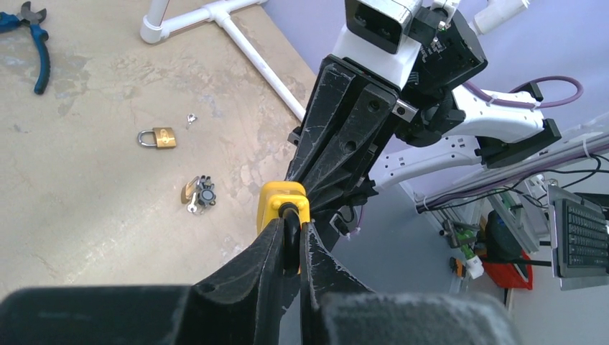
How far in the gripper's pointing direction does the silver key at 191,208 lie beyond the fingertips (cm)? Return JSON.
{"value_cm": 22.7}
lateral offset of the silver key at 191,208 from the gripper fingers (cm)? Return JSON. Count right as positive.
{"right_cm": -19.2}
